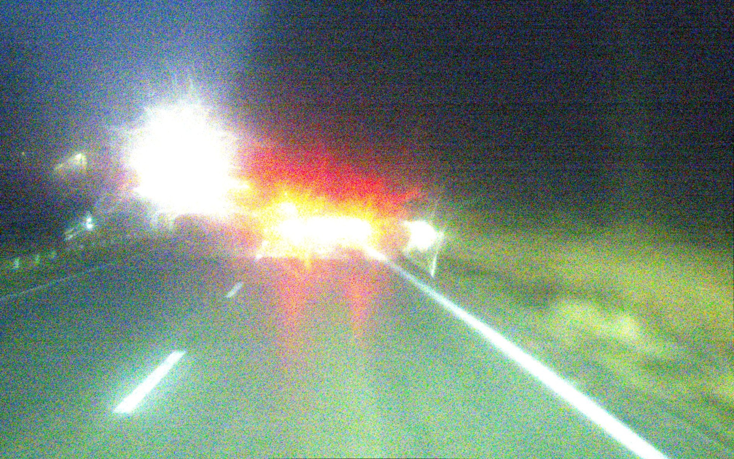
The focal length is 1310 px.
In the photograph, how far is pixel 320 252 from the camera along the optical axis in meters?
29.4

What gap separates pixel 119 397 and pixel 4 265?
15.3 metres

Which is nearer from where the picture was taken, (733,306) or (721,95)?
(733,306)

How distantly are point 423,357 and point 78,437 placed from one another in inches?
202

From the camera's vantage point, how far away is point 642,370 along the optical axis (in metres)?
10.7

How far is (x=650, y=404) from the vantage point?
9.55 meters

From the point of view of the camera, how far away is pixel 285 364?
42.1ft

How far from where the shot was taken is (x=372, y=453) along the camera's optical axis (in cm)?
822

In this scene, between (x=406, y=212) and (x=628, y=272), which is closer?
(x=628, y=272)

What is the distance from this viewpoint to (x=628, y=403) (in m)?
9.85

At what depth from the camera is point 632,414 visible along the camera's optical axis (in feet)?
30.7

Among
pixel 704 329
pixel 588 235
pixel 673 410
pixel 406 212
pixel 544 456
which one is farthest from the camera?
pixel 406 212

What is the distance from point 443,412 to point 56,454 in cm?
305

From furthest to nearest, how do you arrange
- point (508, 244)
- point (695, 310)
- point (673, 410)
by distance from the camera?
1. point (508, 244)
2. point (695, 310)
3. point (673, 410)

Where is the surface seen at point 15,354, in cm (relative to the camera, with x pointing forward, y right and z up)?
(1309, -349, -129)

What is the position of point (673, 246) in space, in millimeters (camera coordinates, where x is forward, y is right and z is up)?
(20106, 4739, -330)

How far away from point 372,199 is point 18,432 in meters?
20.8

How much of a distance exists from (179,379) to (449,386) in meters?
2.53

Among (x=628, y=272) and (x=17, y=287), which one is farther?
(x=17, y=287)

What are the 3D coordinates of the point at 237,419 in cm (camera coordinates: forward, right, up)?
(958, -92, -142)

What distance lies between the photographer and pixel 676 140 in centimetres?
2369

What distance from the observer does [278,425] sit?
8.99 m

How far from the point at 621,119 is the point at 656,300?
8541mm
